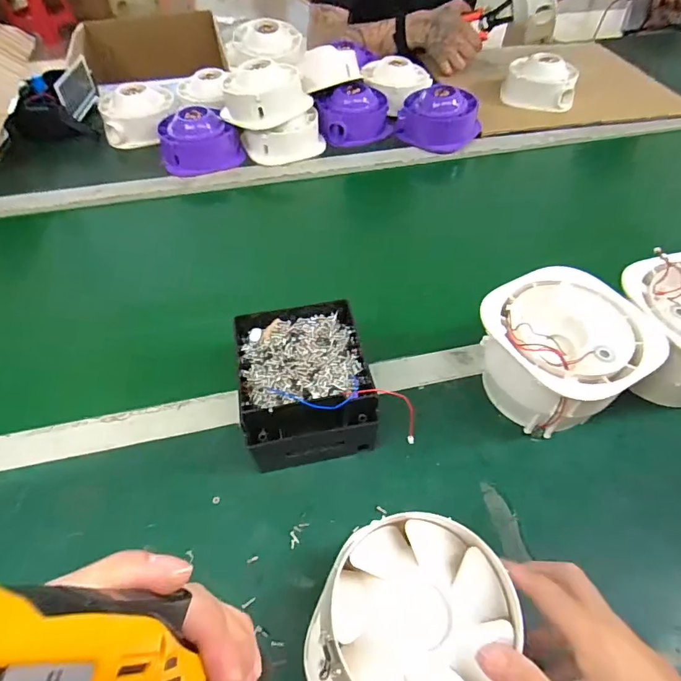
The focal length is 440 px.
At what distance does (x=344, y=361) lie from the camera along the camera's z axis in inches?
16.68

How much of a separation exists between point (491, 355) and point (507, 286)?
0.071 m

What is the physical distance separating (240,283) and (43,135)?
1.399 ft

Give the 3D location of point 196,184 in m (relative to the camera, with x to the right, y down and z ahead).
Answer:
(-0.235, -0.255, 0.726)

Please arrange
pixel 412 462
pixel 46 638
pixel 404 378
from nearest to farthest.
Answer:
1. pixel 46 638
2. pixel 412 462
3. pixel 404 378

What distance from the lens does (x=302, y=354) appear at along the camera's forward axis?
41.7cm

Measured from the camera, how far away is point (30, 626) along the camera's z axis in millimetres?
89

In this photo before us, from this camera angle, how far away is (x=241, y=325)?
451 mm

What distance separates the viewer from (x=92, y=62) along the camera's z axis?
4.876 feet

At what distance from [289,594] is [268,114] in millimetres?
683

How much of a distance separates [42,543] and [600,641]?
1.371 feet

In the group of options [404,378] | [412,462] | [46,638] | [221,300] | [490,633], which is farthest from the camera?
[221,300]

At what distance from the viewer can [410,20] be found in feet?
3.235

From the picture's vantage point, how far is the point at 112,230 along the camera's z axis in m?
0.812

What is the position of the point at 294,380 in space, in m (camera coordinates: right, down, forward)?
(-0.042, 0.036, 0.405)

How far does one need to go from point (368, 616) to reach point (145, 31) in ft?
5.965

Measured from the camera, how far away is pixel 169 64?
1539mm

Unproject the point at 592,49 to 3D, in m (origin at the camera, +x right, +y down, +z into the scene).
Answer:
(0.717, -0.830, 1.268)

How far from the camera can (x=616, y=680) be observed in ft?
0.726

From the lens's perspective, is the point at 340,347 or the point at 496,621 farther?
the point at 340,347

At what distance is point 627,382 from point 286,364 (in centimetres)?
29.6

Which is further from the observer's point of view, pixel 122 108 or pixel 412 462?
pixel 122 108

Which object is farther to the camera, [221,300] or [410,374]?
[221,300]
